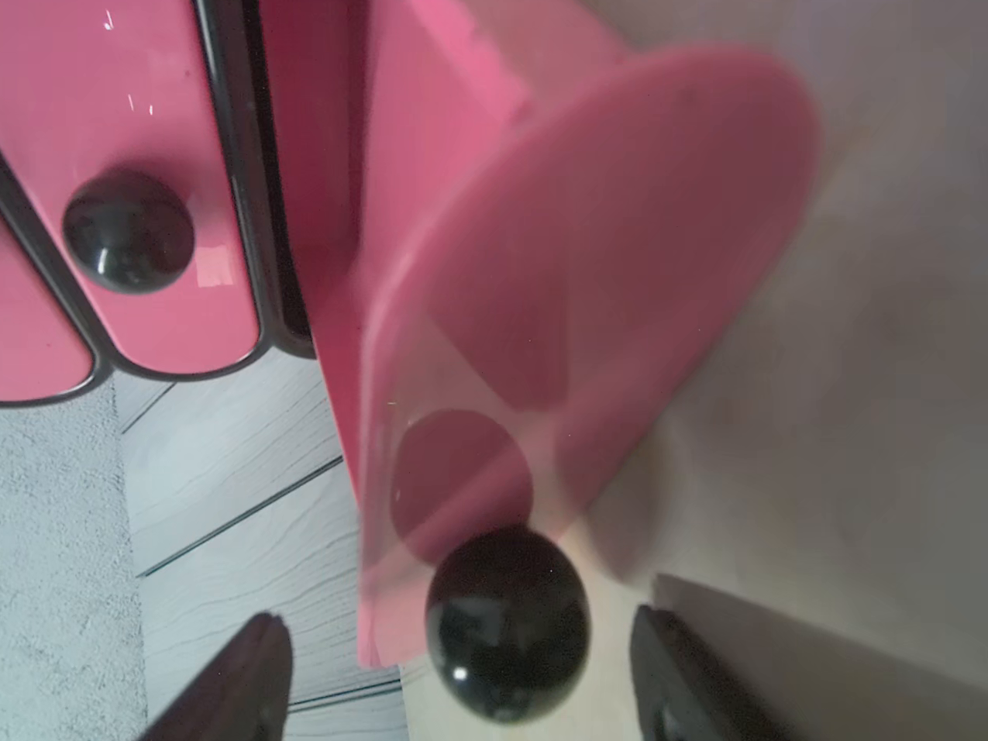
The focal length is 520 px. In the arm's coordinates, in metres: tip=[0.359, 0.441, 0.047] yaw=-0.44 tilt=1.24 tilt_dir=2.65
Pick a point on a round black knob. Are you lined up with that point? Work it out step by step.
Round black knob: at (508, 627)
Going straight down, the gripper lands at: (618, 571)
Gap right in the image ≈ 0.013 m (measured parallel to the ground, though from here the point appears left of the landing spot)
Gap up in the image ≈ 0.013 m (measured parallel to the ground, though from here the point appears below the landing spot)
Image right, in the arm's axes = (cos(yaw), sin(yaw)) = (cos(-0.44), sin(-0.44)) = (0.905, -0.426)
Image up, in the arm's axes = (-sin(yaw), cos(yaw)) = (0.426, 0.905)
Move = gap right × image right + gap up × image up = 0.013 × (0.905, -0.426) + 0.013 × (0.426, 0.905) = (0.017, 0.006) m
New position = tip + move = (0.359, 0.441) + (0.017, 0.006) = (0.376, 0.447) m
Distance to move = √(0.017² + 0.006²) = 0.018 m
Lined up (within 0.02 m)? 0.018 < 0.02, so yes
